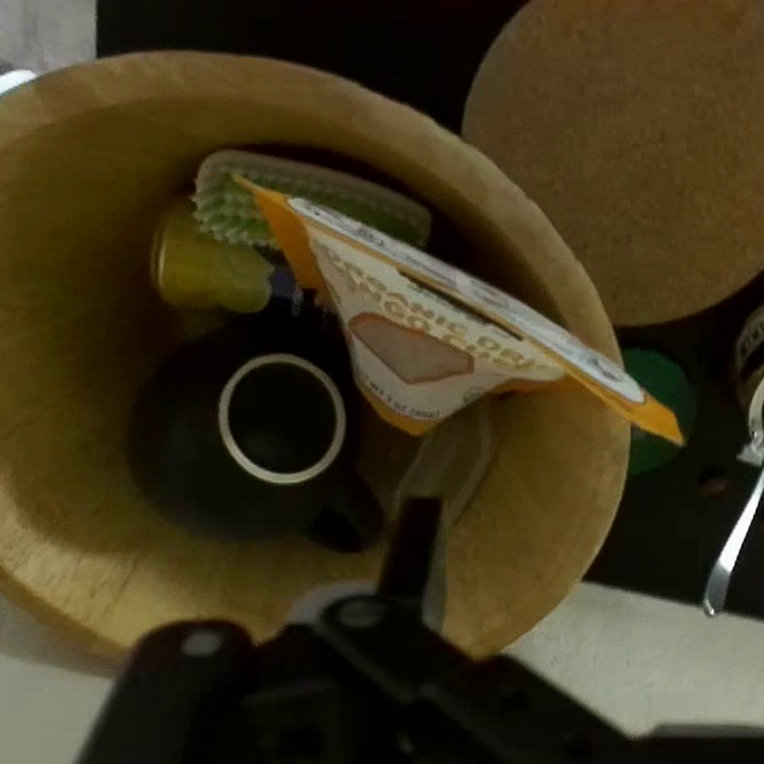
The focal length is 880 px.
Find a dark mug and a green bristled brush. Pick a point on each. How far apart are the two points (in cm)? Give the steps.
Dark mug: pixel (242, 430), depth ≈ 38.9 cm
Green bristled brush: pixel (236, 214), depth ≈ 39.5 cm
Offset across the image ≈ 9.7 cm
Depth offset = 39.5 - 38.9 = 0.6 cm
Straight-line distance = √(offset across the image² + depth offset²) = √(9.7² + 0.6²) = 9.7 cm
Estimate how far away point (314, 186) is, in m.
0.396
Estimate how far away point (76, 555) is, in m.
0.428
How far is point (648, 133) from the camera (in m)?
0.437
